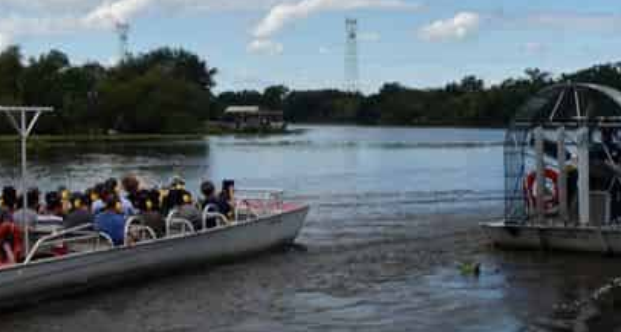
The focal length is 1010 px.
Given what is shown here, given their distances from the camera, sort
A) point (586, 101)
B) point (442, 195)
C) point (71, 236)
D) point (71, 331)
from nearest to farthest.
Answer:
point (71, 331) < point (71, 236) < point (586, 101) < point (442, 195)

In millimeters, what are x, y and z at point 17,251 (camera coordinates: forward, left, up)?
(16728, 4828, -1411)

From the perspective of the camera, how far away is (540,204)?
2253 cm

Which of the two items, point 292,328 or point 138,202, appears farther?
point 138,202

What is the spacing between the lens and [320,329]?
1567 cm

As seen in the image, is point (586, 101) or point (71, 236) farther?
point (586, 101)

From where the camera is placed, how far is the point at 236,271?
2101 centimetres

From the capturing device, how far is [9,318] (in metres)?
15.8

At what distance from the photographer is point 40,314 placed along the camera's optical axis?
53.0ft

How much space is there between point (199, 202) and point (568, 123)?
829cm

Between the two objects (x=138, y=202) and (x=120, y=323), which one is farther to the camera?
(x=138, y=202)

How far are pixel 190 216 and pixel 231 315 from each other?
14.2 ft

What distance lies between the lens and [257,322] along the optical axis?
16.3 m

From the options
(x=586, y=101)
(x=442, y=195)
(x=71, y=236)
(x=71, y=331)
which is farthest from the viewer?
(x=442, y=195)

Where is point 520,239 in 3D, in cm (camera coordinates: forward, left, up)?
(2281, -475, -166)

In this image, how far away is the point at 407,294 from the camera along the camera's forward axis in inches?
730

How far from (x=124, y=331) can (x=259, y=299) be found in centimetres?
336

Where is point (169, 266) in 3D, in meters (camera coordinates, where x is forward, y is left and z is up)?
(19.67, 2.75, -1.96)

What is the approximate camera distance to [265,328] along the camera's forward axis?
15802mm

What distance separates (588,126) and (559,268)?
313 centimetres

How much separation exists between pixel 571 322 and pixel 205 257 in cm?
781

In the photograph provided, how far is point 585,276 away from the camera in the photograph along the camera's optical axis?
2029cm

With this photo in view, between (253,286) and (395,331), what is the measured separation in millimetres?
4502
